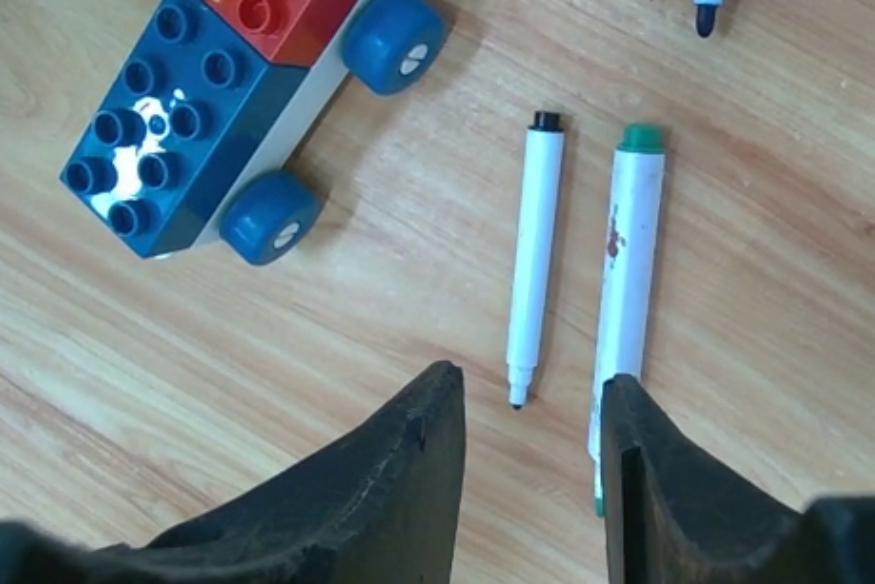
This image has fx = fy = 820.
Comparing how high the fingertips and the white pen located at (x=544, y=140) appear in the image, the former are lower.
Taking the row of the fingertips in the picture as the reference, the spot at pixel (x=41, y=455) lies below it.
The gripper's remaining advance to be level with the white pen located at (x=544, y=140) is 87 millimetres.
